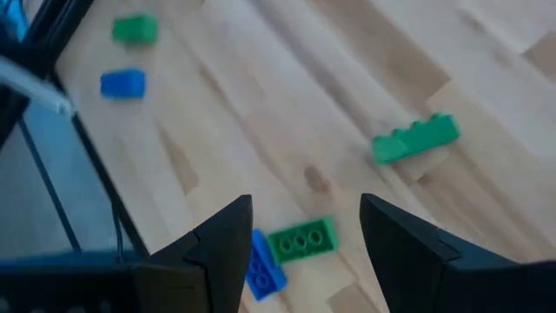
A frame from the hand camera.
**the green block located at (415, 138) how wide
Answer in millimetres.**
~23 mm

**please estimate depth for the green block located at (415, 138)
Answer in millimetres.**
~226 mm

**What's the camera's distance to the blue block located at (265, 265)? Answer in millimetres.**
~289 mm

